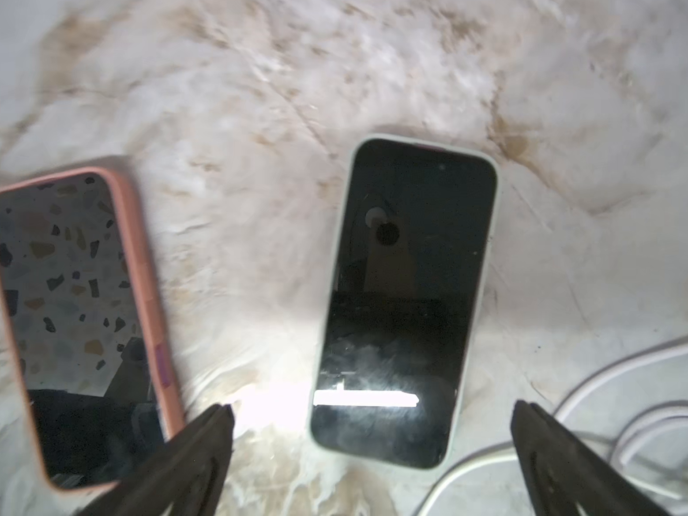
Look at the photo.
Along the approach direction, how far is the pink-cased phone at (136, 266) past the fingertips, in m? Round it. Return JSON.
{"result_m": 0.06}
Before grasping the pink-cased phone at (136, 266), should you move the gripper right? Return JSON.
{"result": false}
